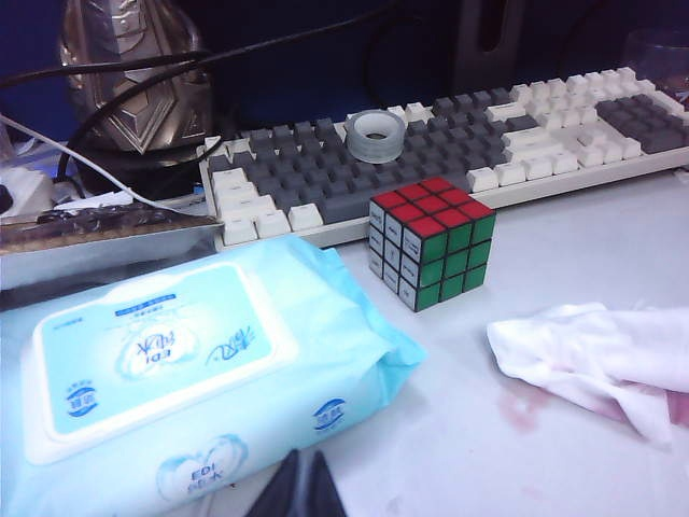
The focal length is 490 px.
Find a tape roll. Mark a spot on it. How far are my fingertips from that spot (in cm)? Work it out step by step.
Where the fingertips would meet: pixel (306, 455), depth ≈ 9.5 cm
Tape roll: pixel (374, 129), depth ≈ 41.0 cm
Forward = object depth - fingertip depth = 41.0 - 9.5 = 31.5 cm
Right of the fingertips ≈ 2.6 cm
Down from the fingertips ≈ -14.7 cm
Straight-line distance = √(forward² + right² + down²) = √(31.5² + 2.6² + (-14.7)²) = 34.9 cm
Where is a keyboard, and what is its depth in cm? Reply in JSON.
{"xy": [542, 139], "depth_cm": 41.5}
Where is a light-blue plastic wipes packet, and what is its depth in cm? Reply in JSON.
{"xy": [164, 385], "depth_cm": 19.9}
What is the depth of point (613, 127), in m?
0.431
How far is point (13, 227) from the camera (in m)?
0.274
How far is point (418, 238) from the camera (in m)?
0.278
